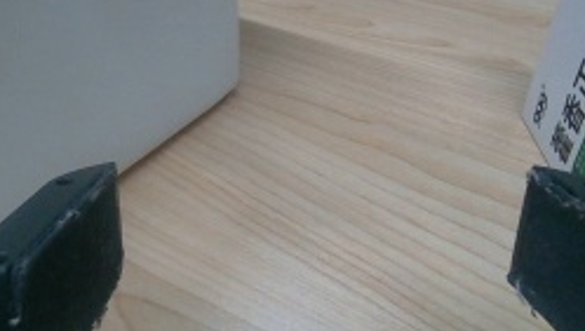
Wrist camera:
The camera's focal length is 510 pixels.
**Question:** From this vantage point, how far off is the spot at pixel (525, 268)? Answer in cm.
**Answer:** 9.3 centimeters

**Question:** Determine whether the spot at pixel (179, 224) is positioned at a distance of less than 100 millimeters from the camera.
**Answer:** no

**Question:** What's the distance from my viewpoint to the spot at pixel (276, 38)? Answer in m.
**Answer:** 0.294 meters

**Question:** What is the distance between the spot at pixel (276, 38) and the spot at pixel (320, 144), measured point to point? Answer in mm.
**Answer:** 103 millimeters

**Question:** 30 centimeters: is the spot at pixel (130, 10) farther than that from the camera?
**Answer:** no

